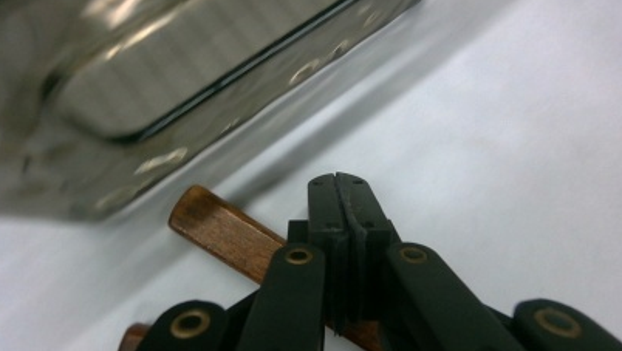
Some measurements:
The wooden handle seen at (226, 234) lies at roughly 0.10 m from the camera.
Taking depth into account, pixel (174, 135) and pixel (290, 215) are 0.04 m apart.
The distance between the camera and pixel (290, 215) comes out to 0.11 m.
Measured from the camera, the closer of pixel (96, 173) and pixel (441, 143) is pixel (96, 173).
Pixel (201, 203) is at a depth of 0.11 m.
